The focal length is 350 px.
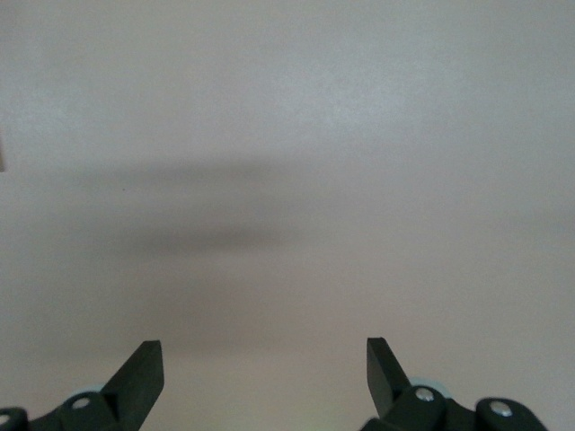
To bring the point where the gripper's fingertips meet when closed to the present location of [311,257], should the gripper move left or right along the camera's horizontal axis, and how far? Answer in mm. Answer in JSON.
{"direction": "right", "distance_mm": 45}

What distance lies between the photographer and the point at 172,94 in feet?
1.616

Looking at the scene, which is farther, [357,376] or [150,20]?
[357,376]

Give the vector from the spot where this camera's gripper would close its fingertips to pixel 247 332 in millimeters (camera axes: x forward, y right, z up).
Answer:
(422, -60, -136)

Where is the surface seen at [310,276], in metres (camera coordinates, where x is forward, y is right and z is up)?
(0.560, 0.033, -0.095)

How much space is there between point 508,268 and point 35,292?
2.541ft

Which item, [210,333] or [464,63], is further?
[210,333]

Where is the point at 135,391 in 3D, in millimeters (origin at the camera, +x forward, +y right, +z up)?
(122, -55, -62)

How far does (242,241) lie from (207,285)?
9.6 cm

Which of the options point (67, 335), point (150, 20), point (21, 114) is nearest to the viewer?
point (150, 20)

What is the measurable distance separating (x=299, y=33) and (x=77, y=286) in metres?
0.522

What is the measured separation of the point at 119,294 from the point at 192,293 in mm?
121

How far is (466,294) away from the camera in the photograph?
56.7 centimetres

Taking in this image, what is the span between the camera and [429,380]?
1.992 ft

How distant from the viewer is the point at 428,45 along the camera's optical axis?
0.475 m

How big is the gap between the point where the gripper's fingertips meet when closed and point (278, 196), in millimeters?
376

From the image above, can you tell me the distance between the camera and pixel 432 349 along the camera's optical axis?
593mm

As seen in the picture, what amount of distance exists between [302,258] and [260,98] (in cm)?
24.9

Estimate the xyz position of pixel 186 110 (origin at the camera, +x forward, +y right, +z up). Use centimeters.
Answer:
(49.8, -14.8, 15.2)

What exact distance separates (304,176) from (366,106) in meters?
0.133

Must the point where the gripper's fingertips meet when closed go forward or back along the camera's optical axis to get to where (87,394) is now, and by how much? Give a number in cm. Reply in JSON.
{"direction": "back", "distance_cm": 5.6}

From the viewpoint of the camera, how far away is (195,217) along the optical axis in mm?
537

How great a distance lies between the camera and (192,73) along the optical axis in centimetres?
48.5

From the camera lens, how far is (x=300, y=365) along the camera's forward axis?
601mm

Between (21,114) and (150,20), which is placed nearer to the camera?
(150,20)

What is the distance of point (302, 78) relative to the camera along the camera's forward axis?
0.486 meters

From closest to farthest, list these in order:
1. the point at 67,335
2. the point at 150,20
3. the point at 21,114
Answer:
the point at 150,20
the point at 21,114
the point at 67,335
